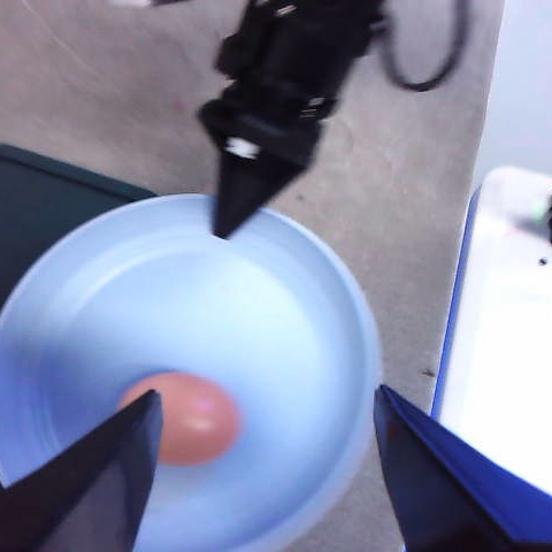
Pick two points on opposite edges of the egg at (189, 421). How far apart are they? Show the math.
Physical span ≈ 5.2 cm
Edge pixels: (154, 376), (217, 457)
Apparent span = sqrt((217 - 154)^2 + (457 - 376)^2) = 103 px
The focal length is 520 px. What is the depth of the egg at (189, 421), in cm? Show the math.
Distance from the camera = focal length * physical span / apparent span = 520 * 5.2 / 103 = 26.3 cm
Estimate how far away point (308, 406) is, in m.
0.281
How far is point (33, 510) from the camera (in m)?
0.075
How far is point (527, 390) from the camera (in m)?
0.357
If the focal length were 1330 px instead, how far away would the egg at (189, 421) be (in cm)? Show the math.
Distance from the camera = focal length * physical span / apparent span = 1330 * 5.2 / 103 = 67.1 cm
